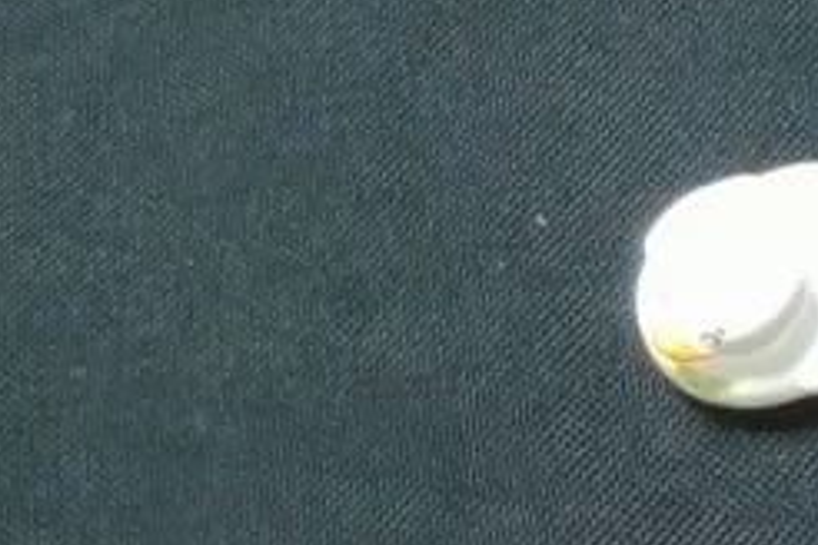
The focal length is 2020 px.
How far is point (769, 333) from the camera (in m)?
0.365
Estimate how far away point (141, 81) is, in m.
0.444
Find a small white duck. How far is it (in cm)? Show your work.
Pixel: (766, 287)
Endpoints: (742, 173), (789, 405)
Size in pixels = √((789 − 742)² + (405 − 173)²) = 237 px
True size ≈ 4.5 cm
Depth = focal length × true size / size in pixels = 2020 × 4.5 / 237 = 38.4 cm
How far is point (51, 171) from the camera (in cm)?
43.9
